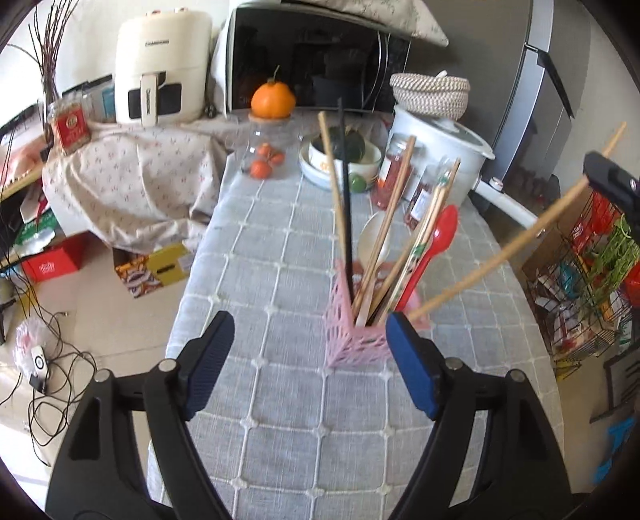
Input: depth from camera for pixel <97, 241>
Output: approx. 26.8 inches
Input: Any idea how far pixel <177, 362> is from pixel <309, 416>?
Output: approx. 7.6 inches
Input: Identify whichever of pixel <483, 232> and pixel <481, 421> lies farther from the camera.
Output: pixel <483, 232>
Input: Please estimate how far pixel <481, 421> lies from pixel <97, 241>.
Output: approx. 45.8 inches
Input: quick check: pixel <177, 362> or pixel <341, 291> closer to cam?
Output: pixel <177, 362>
Input: Can you tell how much farther the camera is from pixel <199, 130> than from pixel <309, 416>?
Output: approx. 9.9 inches
Input: Distance between pixel <199, 130> and pixel <341, 291> please
Output: approx. 18.8 inches
